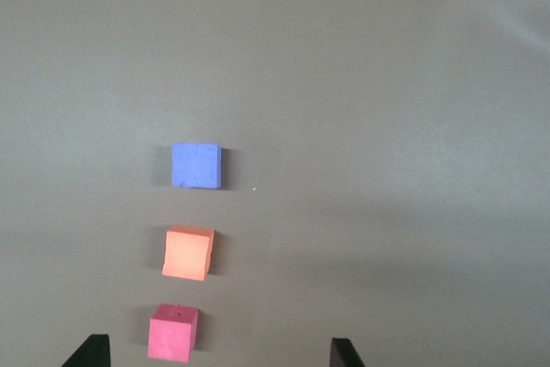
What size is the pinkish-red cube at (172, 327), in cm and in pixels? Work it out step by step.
True size ≈ 7.8 cm
Edges: (168, 359), (176, 305)
Apparent size = √((176 − 168)² + (359 − 305)²) = 55 px
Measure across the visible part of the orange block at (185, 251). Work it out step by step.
True size ≈ 6.1 cm
Edges: (166, 249), (210, 255)
Apparent size = √((210 − 166)² + (255 − 249)²) = 44 px
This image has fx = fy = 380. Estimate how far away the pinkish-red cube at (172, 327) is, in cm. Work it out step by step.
Depth = focal length × true size ÷ apparent size = 380 × 7.8 ÷ 55 = 53.9 cm
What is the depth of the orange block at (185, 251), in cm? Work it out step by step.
Depth = focal length × true size ÷ apparent size = 380 × 6.1 ÷ 44 = 52.7 cm
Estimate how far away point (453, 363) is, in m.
0.584
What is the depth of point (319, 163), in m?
0.554
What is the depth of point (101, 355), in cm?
14.3
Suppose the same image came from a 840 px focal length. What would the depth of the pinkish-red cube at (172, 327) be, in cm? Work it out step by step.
Depth = focal length × true size ÷ apparent size = 840 × 7.8 ÷ 55 = 119.1 cm
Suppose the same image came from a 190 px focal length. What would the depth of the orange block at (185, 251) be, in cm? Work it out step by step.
Depth = focal length × true size ÷ apparent size = 190 × 6.1 ÷ 44 = 26.3 cm
